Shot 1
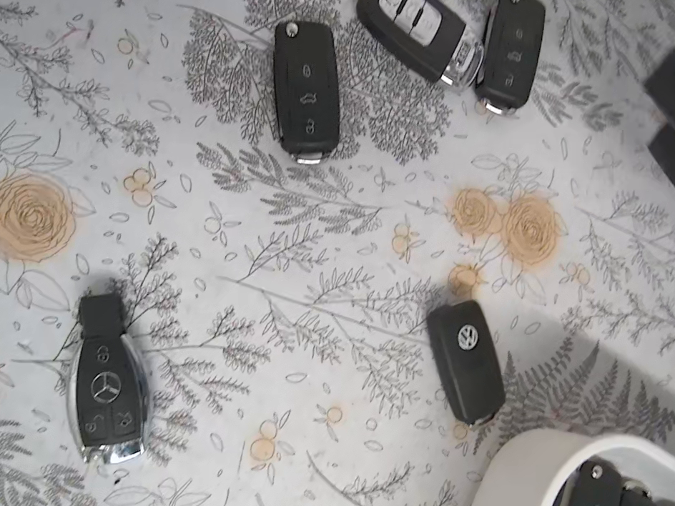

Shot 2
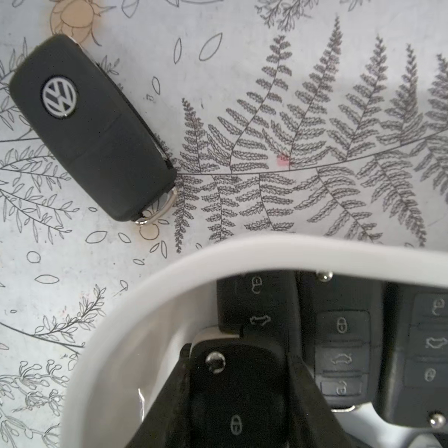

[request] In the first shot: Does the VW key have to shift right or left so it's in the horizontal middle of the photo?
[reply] left
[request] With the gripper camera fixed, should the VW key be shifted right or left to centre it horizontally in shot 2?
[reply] right
